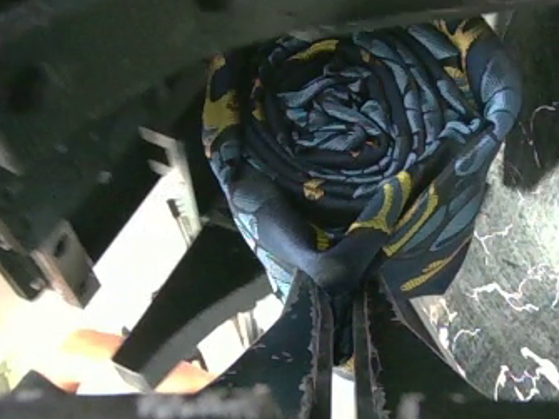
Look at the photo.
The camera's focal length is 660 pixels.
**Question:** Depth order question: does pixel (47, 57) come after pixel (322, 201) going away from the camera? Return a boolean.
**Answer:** false

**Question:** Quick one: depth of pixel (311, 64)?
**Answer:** 14.6 centimeters

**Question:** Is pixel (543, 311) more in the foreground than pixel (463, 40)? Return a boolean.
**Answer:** false

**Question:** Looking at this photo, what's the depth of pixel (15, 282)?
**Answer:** 15.7 centimeters

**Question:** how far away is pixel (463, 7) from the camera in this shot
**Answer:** 12.3 centimeters

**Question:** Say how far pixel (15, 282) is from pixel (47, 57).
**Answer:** 7.8 centimeters

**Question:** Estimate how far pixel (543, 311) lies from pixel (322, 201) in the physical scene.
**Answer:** 11.8 centimeters

